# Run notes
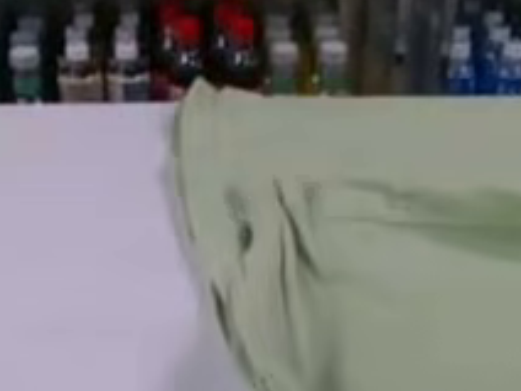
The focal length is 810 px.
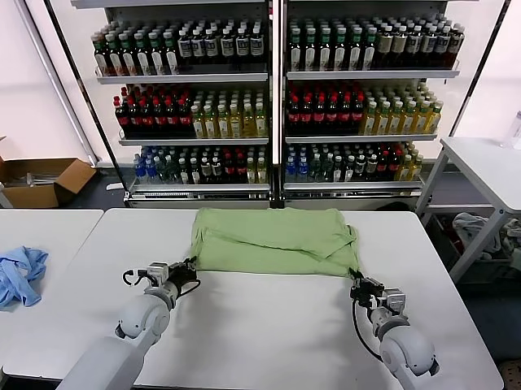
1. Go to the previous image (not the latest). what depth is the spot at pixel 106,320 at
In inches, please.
11 inches
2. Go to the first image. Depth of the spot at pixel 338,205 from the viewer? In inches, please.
13 inches
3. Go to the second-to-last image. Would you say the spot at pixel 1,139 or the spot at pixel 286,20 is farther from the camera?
The spot at pixel 286,20
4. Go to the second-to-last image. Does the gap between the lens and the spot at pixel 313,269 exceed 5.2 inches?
Yes
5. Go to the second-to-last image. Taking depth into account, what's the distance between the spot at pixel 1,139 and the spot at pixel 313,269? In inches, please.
7 inches
